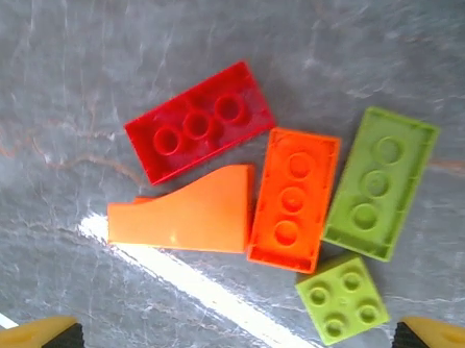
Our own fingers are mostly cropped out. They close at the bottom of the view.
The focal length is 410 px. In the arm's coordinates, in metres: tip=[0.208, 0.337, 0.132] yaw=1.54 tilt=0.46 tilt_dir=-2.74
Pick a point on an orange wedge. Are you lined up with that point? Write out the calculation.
Orange wedge: pixel (185, 215)
Going straight down, the gripper lands at: (280, 249)
Error right in the image ≈ -0.040 m
Error up in the image ≈ 0.018 m
Image right, in the arm's axes = (cos(yaw), sin(yaw)) = (cos(1.54), sin(1.54)) = (0.031, 1.000)
Image up, in the arm's axes = (-sin(yaw), cos(yaw)) = (-1.000, 0.031)
Move = error right * image right + error up * image up = -0.040 * (0.031, 1.000) + 0.018 * (-1.000, 0.031) = (-0.019, -0.039) m
New position = tip + move = (0.208, 0.337) + (-0.019, -0.039) = (0.189, 0.298) m
Distance to move = sqrt((-0.019)^2 + (-0.039)^2) = 0.043 m
Lined up (within 0.02 m)? 0.043 >= 0.02, so no
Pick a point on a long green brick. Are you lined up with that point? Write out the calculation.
Long green brick: pixel (381, 183)
Going straight down, the gripper lands at: (280, 249)
Error right in the image ≈ 0.045 m
Error up in the image ≈ 0.030 m
Image right, in the arm's axes = (cos(yaw), sin(yaw)) = (cos(1.54), sin(1.54)) = (0.031, 1.000)
Image up, in the arm's axes = (-sin(yaw), cos(yaw)) = (-1.000, 0.031)
Move = error right * image right + error up * image up = 0.045 * (0.031, 1.000) + 0.030 * (-1.000, 0.031) = (-0.029, 0.046) m
New position = tip + move = (0.208, 0.337) + (-0.029, 0.046) = (0.179, 0.383) m
Distance to move = sqrt((-0.029)^2 + 0.046^2) = 0.054 m
Lined up (within 0.02 m)? 0.054 >= 0.02, so no
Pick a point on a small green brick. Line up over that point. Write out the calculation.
Small green brick: pixel (343, 298)
Going straight down, the gripper lands at: (280, 249)
Error right in the image ≈ 0.029 m
Error up in the image ≈ -0.020 m
Image right, in the arm's axes = (cos(yaw), sin(yaw)) = (cos(1.54), sin(1.54)) = (0.031, 1.000)
Image up, in the arm's axes = (-sin(yaw), cos(yaw)) = (-1.000, 0.031)
Move = error right * image right + error up * image up = 0.029 * (0.031, 1.000) + (-0.020) * (-1.000, 0.031) = (0.021, 0.028) m
New position = tip + move = (0.208, 0.337) + (0.021, 0.028) = (0.229, 0.365) m
Distance to move = sqrt(0.021^2 + 0.028^2) = 0.035 m
Lined up already (within 0.02 m)? 0.035 >= 0.02, so no
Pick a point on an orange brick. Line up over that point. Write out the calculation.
Orange brick: pixel (294, 198)
Going straight down, the gripper lands at: (280, 249)
Error right in the image ≈ 0.006 m
Error up in the image ≈ 0.024 m
Image right, in the arm's axes = (cos(yaw), sin(yaw)) = (cos(1.54), sin(1.54)) = (0.031, 1.000)
Image up, in the arm's axes = (-sin(yaw), cos(yaw)) = (-1.000, 0.031)
Move = error right * image right + error up * image up = 0.006 * (0.031, 1.000) + 0.024 * (-1.000, 0.031) = (-0.024, 0.007) m
New position = tip + move = (0.208, 0.337) + (-0.024, 0.007) = (0.184, 0.344) m
Distance to move = sqrt((-0.024)^2 + 0.007^2) = 0.025 m
Lined up already (within 0.02 m)? 0.025 >= 0.02, so no
